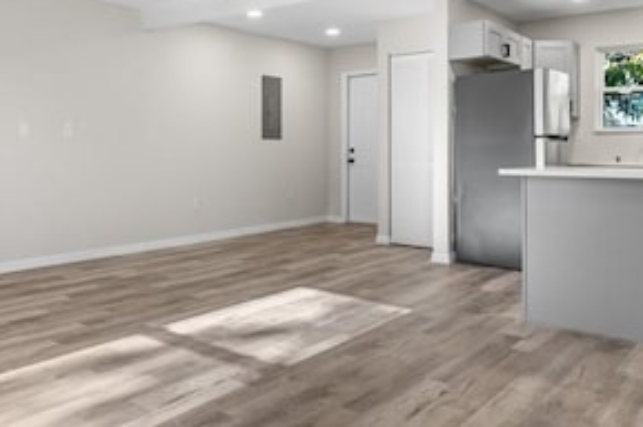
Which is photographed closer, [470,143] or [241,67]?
[470,143]

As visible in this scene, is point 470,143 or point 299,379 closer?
point 299,379

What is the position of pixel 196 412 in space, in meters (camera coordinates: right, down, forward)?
(-0.54, 0.83, 2.57)

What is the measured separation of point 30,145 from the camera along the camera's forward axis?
5.32 m

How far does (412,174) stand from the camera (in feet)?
23.8

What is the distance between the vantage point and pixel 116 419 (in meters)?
2.45

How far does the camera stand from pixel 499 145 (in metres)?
5.98

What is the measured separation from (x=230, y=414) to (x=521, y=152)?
13.7 feet

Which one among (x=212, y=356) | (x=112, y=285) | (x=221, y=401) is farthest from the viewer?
(x=112, y=285)

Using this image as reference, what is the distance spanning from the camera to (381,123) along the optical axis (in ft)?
23.6

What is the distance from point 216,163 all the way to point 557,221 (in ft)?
14.5

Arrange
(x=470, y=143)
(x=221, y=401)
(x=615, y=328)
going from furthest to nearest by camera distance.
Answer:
1. (x=470, y=143)
2. (x=615, y=328)
3. (x=221, y=401)

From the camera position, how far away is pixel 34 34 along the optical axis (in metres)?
5.25

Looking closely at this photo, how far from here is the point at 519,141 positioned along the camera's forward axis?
19.3 ft

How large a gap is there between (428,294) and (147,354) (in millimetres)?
2365

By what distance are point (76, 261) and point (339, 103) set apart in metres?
4.80

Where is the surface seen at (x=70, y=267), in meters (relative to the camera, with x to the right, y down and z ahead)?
(-2.41, 0.52, 5.46)

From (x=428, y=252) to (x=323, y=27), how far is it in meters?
3.02

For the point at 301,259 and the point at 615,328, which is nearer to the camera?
the point at 615,328

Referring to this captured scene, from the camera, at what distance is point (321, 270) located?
18.6 feet

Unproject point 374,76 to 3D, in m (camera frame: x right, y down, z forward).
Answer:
(0.71, -2.00, 8.81)

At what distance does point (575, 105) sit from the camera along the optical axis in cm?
704

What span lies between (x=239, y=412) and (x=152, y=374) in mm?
595
